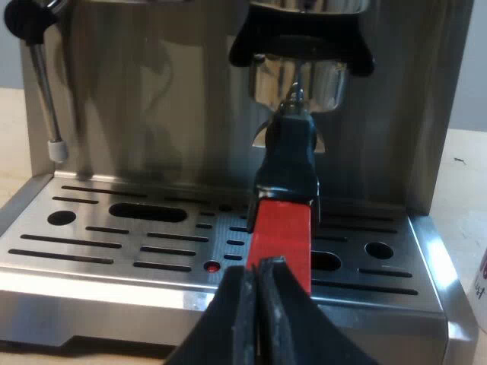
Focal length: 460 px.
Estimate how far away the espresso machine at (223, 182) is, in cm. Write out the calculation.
Real size ≈ 31.8 cm
Edge pixels: (27, 182), (434, 182)
Apparent size = 434 − 27 = 407 px
Distance from the camera = focal length × real size ÷ apparent size = 460 × 31.8 ÷ 407 = 35.9 cm
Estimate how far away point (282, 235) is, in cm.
15.6
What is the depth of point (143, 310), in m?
0.27
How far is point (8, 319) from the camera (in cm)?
27.9
